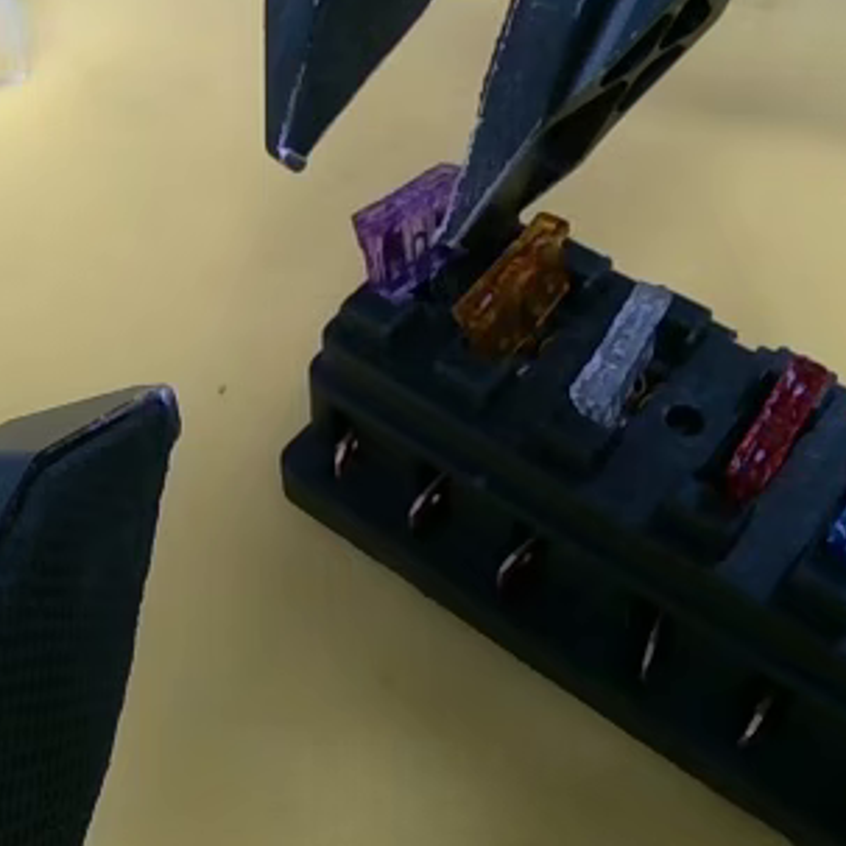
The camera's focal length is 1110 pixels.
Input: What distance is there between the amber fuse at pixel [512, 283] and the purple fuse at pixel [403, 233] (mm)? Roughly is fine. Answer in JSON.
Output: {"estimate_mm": 17}
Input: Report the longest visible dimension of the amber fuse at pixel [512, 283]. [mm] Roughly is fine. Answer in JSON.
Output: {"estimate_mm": 19}
